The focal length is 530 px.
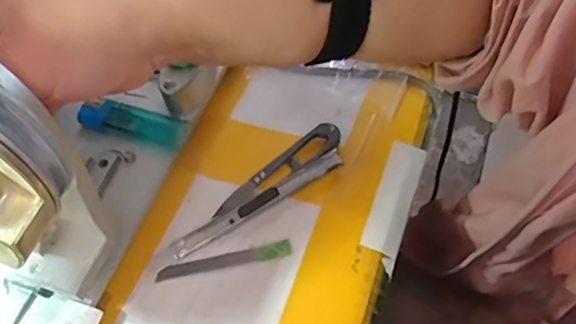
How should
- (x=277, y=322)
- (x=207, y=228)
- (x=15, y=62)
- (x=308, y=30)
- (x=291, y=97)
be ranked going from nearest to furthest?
(x=15, y=62) → (x=308, y=30) → (x=277, y=322) → (x=207, y=228) → (x=291, y=97)

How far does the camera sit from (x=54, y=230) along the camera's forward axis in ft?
0.97

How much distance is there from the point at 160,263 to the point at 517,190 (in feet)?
0.74

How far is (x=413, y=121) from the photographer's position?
38.4cm

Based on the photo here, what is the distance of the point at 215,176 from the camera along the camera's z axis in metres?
0.37

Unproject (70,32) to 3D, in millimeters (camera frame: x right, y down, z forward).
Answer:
(-87, -52, 214)

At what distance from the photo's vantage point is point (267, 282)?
0.32 meters

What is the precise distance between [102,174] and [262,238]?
0.11m

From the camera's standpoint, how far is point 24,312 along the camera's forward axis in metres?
0.29

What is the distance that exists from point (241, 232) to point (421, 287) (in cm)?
26.6

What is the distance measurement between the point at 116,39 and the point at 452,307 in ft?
1.36

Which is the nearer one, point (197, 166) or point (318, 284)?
point (318, 284)

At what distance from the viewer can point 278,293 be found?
0.31 m

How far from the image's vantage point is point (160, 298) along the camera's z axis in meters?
0.32

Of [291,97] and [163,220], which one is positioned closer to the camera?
[163,220]

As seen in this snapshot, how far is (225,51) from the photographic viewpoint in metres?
0.26

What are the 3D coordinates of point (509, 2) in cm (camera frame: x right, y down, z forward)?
(11.0, -7.9, 26.4)

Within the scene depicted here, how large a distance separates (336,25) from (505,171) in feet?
0.50

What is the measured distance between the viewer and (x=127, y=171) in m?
0.35

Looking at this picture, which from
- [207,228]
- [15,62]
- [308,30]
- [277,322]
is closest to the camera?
[15,62]

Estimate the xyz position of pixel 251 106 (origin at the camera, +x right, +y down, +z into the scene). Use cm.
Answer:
(-2.7, -4.1, 39.5)

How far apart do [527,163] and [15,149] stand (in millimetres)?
264

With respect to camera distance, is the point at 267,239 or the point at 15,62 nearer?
the point at 15,62
